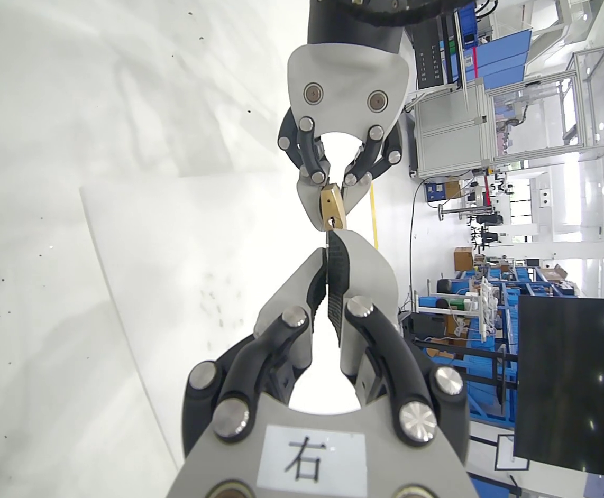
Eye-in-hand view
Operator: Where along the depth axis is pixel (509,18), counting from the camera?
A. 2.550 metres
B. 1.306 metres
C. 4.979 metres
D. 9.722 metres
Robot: C. 4.979 metres
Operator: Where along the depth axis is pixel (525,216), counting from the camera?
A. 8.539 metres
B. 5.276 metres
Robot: B. 5.276 metres
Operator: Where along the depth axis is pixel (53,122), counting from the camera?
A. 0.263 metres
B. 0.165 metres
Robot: B. 0.165 metres
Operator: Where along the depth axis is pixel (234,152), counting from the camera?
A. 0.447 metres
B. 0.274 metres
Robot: B. 0.274 metres
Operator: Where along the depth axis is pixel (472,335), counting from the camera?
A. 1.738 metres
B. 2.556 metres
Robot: B. 2.556 metres
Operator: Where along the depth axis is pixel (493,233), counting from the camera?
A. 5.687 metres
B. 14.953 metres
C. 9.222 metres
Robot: A. 5.687 metres
